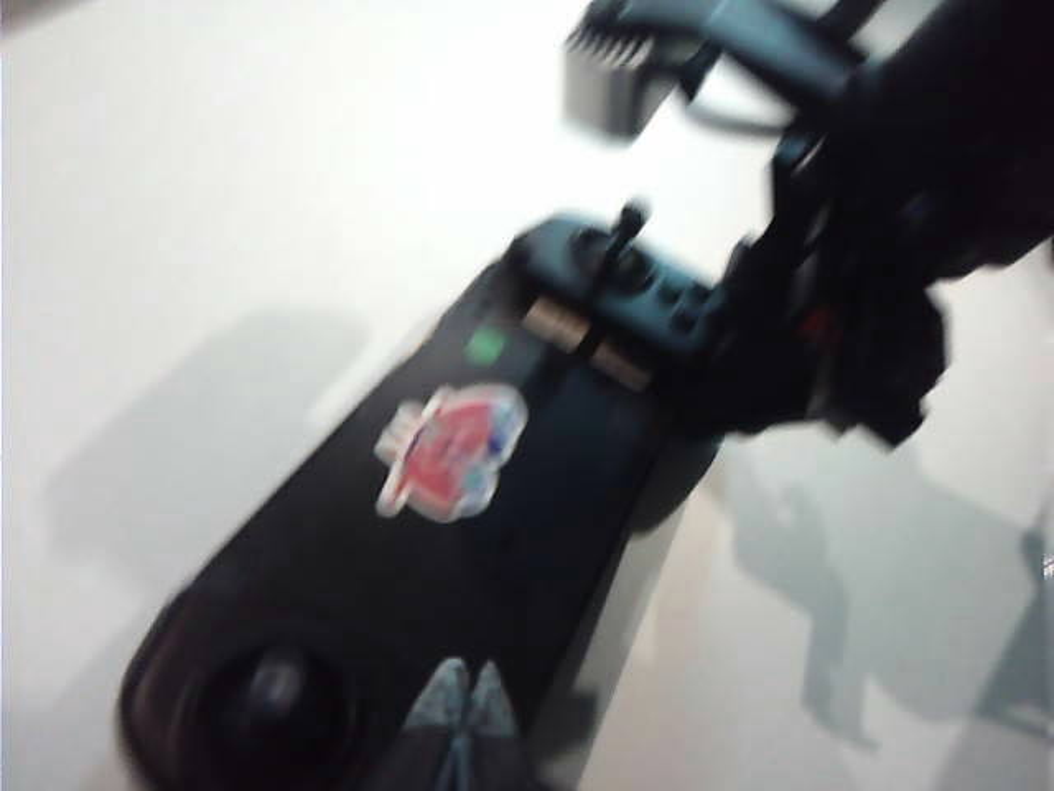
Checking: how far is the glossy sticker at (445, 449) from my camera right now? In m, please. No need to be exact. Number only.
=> 0.20
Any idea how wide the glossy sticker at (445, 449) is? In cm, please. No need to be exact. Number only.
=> 4
